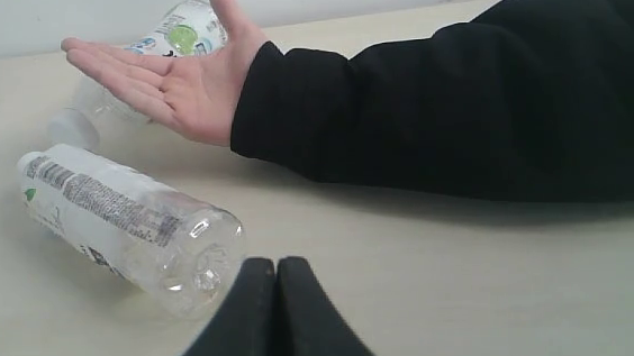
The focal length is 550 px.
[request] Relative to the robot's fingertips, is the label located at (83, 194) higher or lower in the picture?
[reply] higher
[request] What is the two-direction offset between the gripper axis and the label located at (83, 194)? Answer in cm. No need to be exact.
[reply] left 11 cm and down 8 cm
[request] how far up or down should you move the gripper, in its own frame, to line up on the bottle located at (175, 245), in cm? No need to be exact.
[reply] down 8 cm
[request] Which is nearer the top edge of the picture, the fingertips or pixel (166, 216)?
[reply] pixel (166, 216)
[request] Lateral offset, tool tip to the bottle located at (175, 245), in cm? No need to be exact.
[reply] left 5 cm
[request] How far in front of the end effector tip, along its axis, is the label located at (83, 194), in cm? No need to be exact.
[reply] 21 cm
